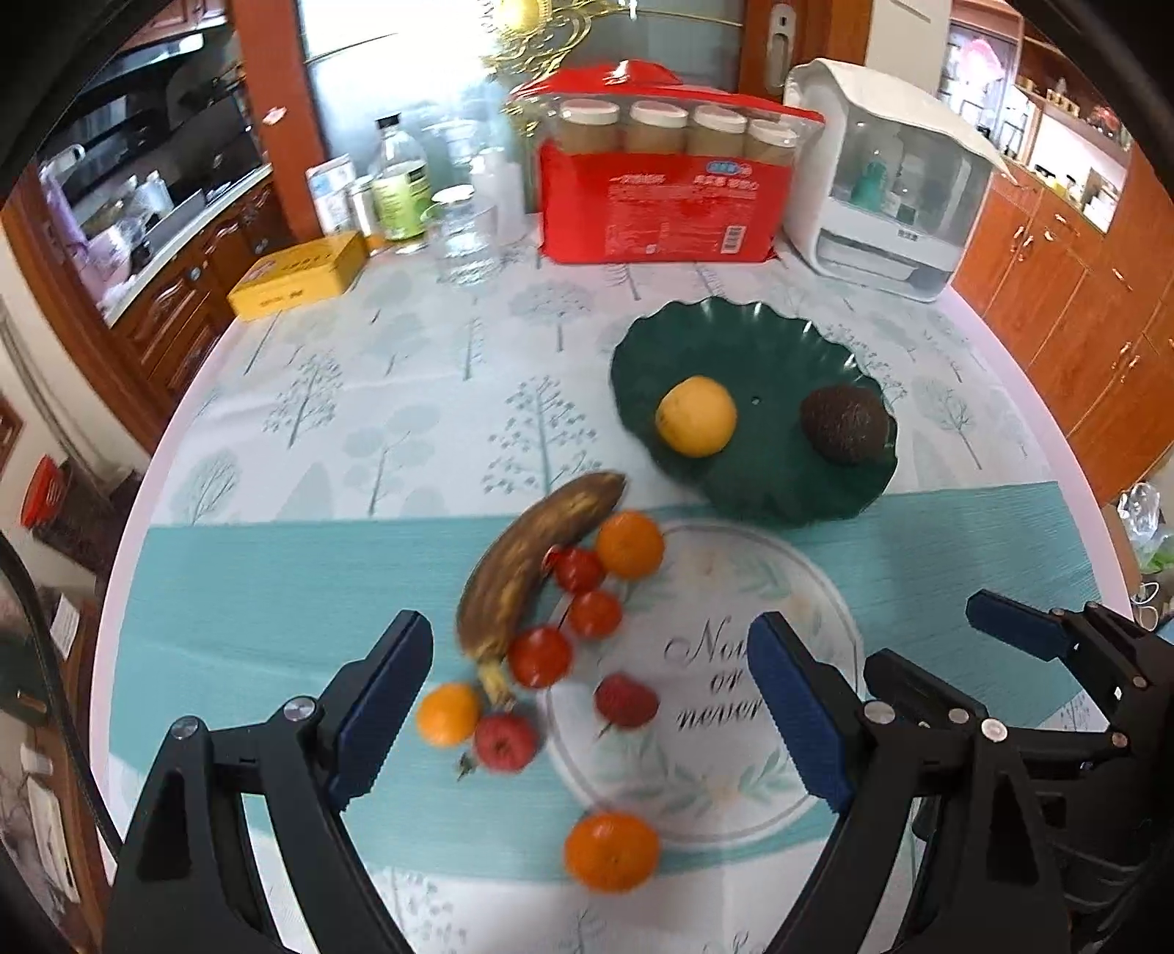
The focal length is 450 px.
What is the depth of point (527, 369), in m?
0.37
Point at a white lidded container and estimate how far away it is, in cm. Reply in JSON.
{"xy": [888, 176], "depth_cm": 37.3}
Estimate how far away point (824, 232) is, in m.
0.43
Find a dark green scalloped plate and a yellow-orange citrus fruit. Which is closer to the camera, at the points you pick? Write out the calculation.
Dark green scalloped plate: at (741, 345), depth ≈ 37.6 cm
Yellow-orange citrus fruit: at (696, 414), depth ≈ 27.9 cm
Comparison: 27.9 < 37.6
Answer: yellow-orange citrus fruit
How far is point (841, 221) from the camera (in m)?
0.40
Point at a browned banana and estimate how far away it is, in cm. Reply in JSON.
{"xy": [536, 565], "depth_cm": 24.5}
